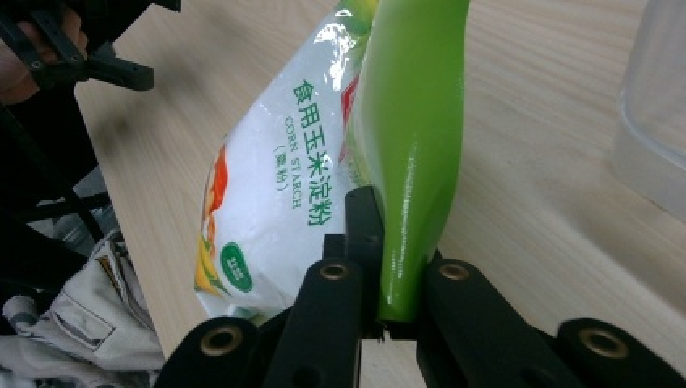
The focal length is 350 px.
estimated depth of the point at column 128, row 101 (millimeters): 384
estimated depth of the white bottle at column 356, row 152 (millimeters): No white bottle in this image.
closer one (the point at column 544, row 231, the bag at column 408, row 146): bag at column 408, row 146
